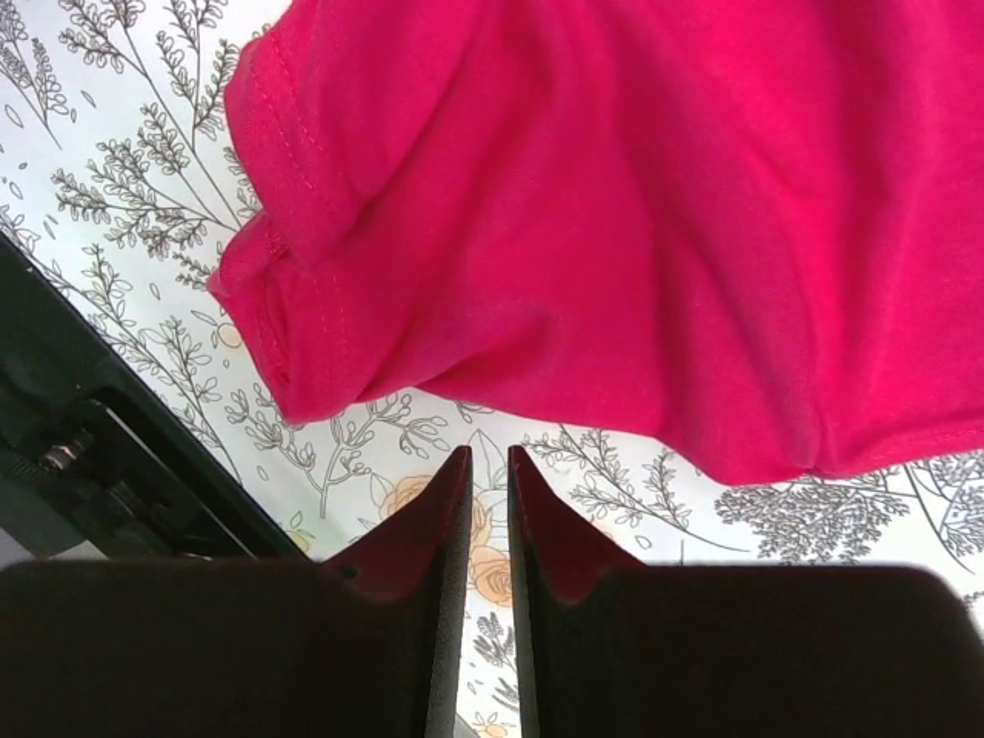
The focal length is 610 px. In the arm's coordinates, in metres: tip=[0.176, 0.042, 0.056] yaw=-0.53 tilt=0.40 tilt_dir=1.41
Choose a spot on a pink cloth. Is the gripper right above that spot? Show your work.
Pink cloth: at (688, 223)
Spot straight below the gripper: (506, 384)
Error right in the picture ≈ 0.045 m
Error up in the picture ≈ 0.050 m
Picture right, in the arm's axes = (cos(yaw), sin(yaw)) = (cos(-0.53), sin(-0.53)) = (0.863, -0.506)
Picture up, in the arm's axes = (-sin(yaw), cos(yaw)) = (0.506, 0.863)
Move = error right × picture right + error up × picture up = 0.045 × (0.863, -0.506) + 0.050 × (0.506, 0.863) = (0.064, 0.020) m
New position = tip + move = (0.176, 0.042) + (0.064, 0.020) = (0.240, 0.062) m
Length of the move = √(0.064² + 0.020²) = 0.067 m
Lined up (within 0.02 m)? 0.067 ≥ 0.02, so no
